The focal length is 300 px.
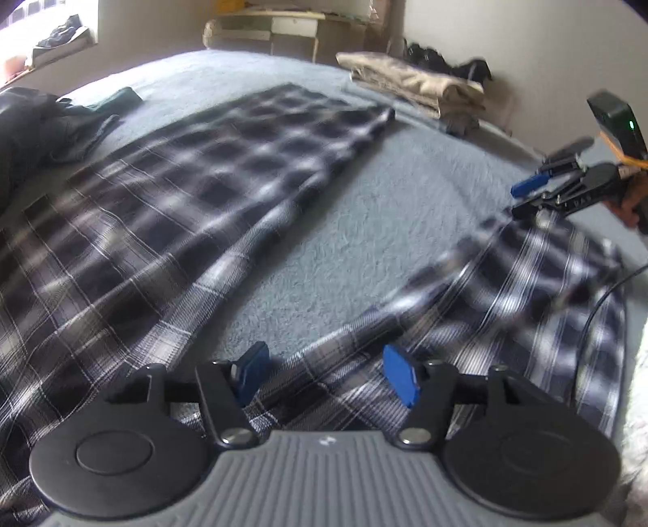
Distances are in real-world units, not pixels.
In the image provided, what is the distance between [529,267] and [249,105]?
401mm

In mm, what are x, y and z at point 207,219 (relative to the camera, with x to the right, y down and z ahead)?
(-87, -43, 210)

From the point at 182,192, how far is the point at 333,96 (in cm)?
35.8

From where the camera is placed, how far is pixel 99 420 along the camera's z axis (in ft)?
0.165

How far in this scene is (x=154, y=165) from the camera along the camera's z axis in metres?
0.251

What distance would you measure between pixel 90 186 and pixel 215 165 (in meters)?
0.133

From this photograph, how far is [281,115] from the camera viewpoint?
34.8 centimetres

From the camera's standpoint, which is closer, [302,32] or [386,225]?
[386,225]

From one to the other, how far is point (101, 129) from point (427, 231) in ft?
1.425

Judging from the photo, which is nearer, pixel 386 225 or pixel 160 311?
pixel 160 311

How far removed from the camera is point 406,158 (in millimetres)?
328

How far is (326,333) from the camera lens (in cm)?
16.8

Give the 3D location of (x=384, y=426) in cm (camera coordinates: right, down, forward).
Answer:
(3.0, 7.6, 13.9)

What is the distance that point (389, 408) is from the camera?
14.6 cm

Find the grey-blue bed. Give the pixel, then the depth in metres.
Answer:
(364,227), 0.236 metres

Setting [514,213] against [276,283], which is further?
[514,213]

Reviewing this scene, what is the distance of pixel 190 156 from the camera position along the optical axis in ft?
0.870

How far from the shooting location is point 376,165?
11.99 inches
